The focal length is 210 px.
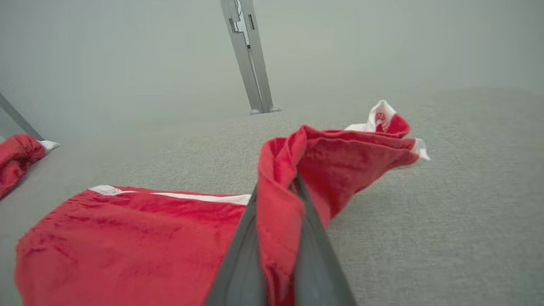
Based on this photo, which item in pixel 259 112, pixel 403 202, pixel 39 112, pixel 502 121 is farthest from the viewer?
pixel 39 112

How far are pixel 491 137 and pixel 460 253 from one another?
0.17 m

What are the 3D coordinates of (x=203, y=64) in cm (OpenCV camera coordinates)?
(-20.3, -25.8, 62.0)

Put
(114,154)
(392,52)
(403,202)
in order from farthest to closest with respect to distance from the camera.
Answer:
1. (392,52)
2. (114,154)
3. (403,202)

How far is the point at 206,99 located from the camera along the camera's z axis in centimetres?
69.0

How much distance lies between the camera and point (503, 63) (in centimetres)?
53.9

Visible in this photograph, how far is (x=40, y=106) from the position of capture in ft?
2.49

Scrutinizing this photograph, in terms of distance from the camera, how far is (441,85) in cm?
59.4

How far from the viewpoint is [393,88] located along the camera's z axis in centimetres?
61.5

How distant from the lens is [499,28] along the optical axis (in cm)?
49.2

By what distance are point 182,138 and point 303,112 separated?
0.21 metres

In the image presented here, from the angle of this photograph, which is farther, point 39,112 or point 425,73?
point 39,112

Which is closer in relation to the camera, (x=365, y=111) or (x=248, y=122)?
(x=365, y=111)

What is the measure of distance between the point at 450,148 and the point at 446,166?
1.28 inches

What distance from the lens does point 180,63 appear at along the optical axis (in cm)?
62.2

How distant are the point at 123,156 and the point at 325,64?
1.752 feet

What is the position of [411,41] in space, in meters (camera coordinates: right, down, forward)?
(0.363, -0.286, 0.536)

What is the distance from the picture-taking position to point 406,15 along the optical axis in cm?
50.2

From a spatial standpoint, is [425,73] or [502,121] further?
[425,73]

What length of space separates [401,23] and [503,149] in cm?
44.4

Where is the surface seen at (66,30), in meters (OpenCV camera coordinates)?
(-0.607, -0.357, 0.584)

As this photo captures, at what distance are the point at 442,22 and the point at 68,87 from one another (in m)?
1.16

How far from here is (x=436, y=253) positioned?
5.88 inches
